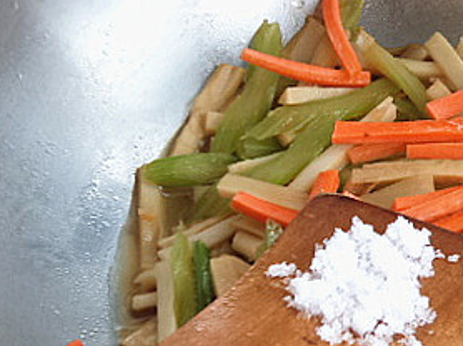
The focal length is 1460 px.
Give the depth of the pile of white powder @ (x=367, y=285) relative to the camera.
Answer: 36.3 centimeters
